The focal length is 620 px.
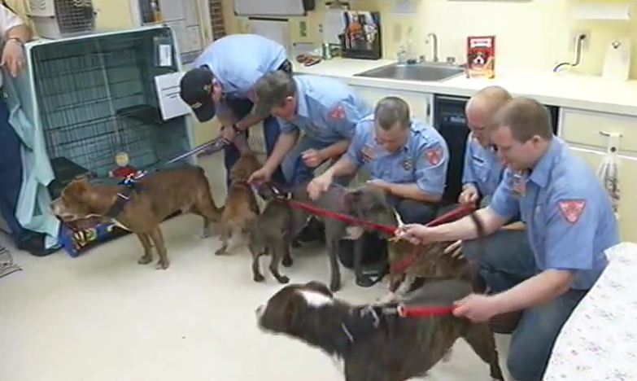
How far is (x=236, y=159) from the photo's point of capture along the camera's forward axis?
12.0 feet

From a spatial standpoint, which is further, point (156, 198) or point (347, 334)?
point (156, 198)

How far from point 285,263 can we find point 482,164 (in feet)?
3.81

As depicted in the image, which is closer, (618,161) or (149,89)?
(618,161)

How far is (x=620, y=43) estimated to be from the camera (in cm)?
304

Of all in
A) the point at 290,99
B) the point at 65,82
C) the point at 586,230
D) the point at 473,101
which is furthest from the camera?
the point at 65,82

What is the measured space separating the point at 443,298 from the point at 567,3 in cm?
199

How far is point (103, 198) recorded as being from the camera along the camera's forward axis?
3031 millimetres

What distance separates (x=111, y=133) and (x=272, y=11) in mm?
1417

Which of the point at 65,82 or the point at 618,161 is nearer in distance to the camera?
the point at 618,161

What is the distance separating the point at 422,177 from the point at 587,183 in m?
0.99

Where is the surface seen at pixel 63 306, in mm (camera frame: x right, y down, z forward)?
(-1227, 557, 2973)

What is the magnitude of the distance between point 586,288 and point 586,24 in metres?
1.70

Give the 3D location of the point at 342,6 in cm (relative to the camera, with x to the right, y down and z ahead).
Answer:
(15, -119, 401)

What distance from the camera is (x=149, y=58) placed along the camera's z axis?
153 inches

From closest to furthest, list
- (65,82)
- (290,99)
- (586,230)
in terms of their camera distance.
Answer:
(586,230), (290,99), (65,82)

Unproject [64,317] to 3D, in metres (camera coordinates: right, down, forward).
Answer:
(-1.18, 0.59, 2.88)

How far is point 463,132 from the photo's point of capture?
3.06 metres

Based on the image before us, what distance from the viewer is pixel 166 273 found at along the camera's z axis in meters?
3.21

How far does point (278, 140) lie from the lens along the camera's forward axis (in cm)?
327

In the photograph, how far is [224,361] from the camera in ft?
8.13

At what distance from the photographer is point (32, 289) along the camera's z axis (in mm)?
3146

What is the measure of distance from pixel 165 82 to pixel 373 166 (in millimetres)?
1449
